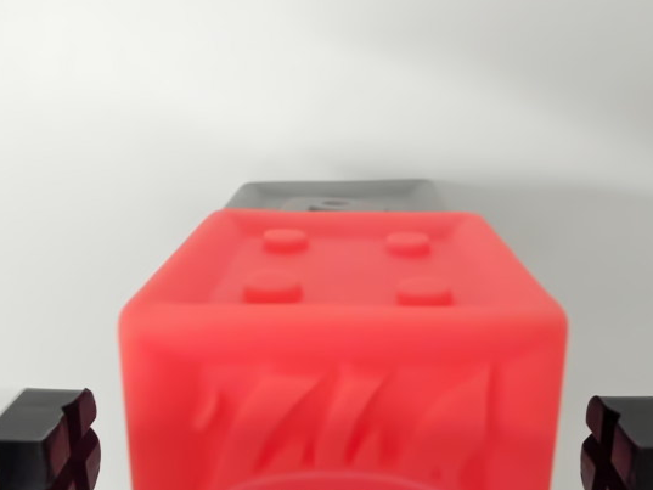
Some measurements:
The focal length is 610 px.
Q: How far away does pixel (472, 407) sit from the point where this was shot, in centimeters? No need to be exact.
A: Pixel (472, 407) sits about 8 centimeters away.
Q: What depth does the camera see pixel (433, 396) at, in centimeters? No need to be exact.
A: It's about 8 centimeters away.
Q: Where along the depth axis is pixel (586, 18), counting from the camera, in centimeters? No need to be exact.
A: Roughly 16 centimeters.
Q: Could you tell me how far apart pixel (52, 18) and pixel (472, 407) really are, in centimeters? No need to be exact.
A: It's about 15 centimeters.
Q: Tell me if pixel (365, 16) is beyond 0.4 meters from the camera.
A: Nope
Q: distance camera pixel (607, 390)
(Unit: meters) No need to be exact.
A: I'd say 0.19 meters.
